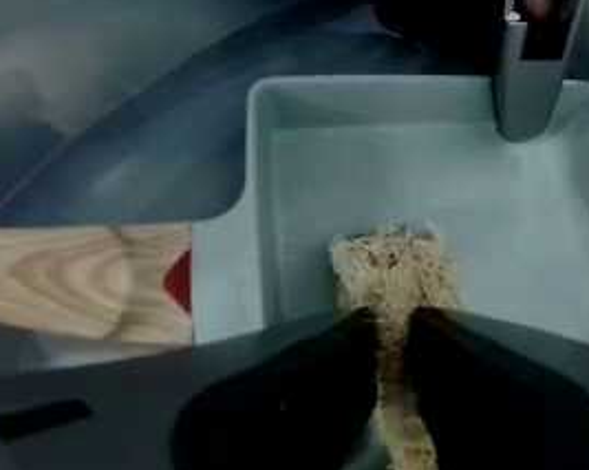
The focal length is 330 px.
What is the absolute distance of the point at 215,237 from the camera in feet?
0.394

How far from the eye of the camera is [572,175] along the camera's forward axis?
5.87 inches

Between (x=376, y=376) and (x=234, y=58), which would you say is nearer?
(x=376, y=376)

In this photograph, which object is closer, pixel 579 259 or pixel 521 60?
pixel 521 60

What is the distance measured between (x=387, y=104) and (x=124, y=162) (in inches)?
5.34

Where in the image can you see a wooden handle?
(9, 272)

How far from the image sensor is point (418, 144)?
16.3 cm

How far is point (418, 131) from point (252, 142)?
9.2cm

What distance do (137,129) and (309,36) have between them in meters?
0.113

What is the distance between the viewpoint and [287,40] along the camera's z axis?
0.183 meters

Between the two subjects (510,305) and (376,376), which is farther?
(510,305)

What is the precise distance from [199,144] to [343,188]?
0.249ft

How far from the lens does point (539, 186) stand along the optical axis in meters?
0.153

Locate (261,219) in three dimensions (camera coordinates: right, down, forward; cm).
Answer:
(-1.2, -0.6, 12.9)

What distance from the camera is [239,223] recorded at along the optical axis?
4.77 inches

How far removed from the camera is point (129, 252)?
0.365 ft

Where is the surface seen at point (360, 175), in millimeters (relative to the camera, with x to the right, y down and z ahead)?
(32, -29, 161)

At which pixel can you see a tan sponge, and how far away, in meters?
(393, 263), 0.125 meters

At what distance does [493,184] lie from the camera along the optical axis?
0.511 feet
